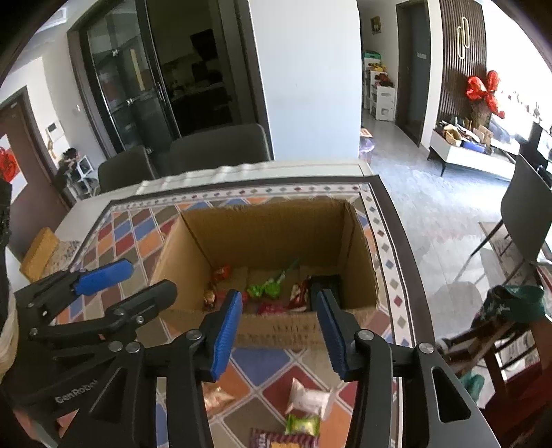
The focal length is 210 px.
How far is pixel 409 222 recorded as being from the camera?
1.359 m

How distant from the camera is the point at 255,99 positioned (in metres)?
1.117

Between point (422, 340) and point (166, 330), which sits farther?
point (166, 330)

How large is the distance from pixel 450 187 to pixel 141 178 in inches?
96.74

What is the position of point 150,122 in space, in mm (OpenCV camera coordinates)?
(-1042, -938, 1308)

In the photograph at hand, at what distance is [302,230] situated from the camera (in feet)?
0.954

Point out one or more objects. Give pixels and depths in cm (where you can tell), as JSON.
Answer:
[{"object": "white packet", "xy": [308, 399], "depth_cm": 20.6}, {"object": "yellow-green packet", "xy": [303, 425]}]

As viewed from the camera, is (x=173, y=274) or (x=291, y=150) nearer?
(x=173, y=274)

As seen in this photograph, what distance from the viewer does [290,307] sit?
30.1cm

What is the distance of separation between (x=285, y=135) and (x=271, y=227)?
1190 millimetres

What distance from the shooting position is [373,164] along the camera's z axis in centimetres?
190.2

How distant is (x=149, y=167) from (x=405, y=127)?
3.289 metres

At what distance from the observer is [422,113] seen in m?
1.877

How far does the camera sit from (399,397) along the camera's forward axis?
201 millimetres

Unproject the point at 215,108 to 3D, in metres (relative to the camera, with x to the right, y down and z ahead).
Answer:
(-0.988, -2.008, 2.748)

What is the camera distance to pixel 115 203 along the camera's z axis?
2.131 ft

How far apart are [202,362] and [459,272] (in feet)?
5.210

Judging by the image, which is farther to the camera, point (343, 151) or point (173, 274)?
point (343, 151)
